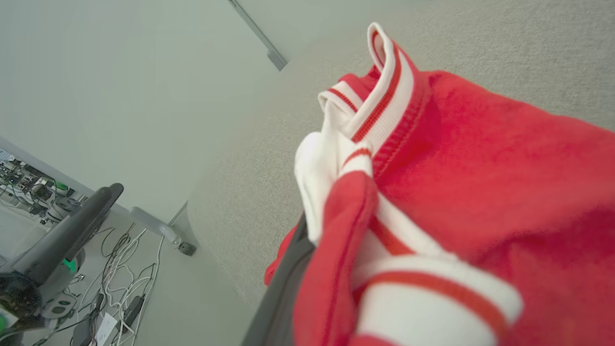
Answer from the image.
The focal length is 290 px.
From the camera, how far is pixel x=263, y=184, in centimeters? 41.2 centimeters
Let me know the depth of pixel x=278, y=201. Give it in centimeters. 35.8 centimeters
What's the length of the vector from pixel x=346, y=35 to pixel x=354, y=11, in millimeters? 450 millimeters
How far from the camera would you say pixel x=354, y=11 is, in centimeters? 88.9 centimeters
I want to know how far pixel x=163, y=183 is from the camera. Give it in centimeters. 116.2 centimeters
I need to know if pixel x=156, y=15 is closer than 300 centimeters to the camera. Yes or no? yes
